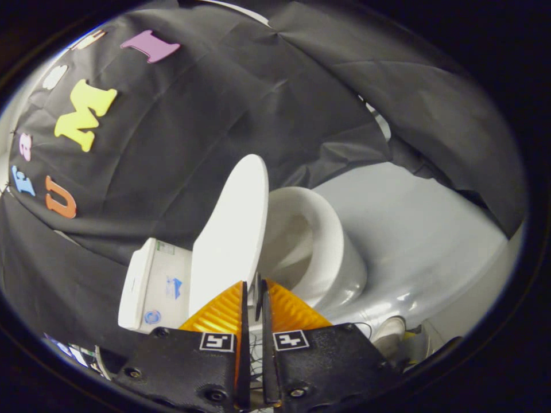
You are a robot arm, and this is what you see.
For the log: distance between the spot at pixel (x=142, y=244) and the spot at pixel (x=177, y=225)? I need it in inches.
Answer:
Around 15.2 inches.
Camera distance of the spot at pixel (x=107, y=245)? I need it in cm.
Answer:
91.8 centimetres or so.
